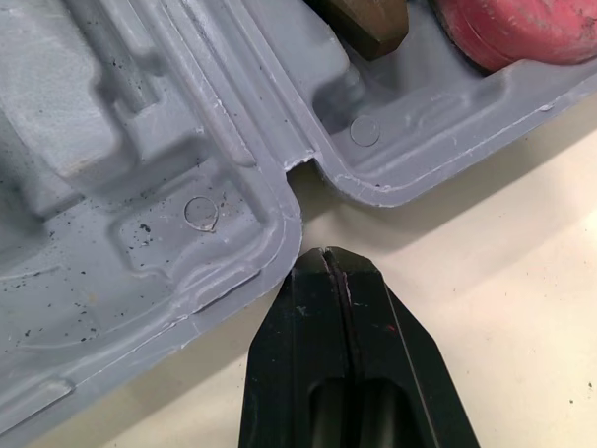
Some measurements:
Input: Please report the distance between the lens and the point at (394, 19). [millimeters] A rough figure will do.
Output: about 89 mm
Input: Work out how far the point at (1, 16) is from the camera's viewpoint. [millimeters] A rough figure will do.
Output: about 80 mm
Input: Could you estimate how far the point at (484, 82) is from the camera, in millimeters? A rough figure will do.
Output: about 99 mm
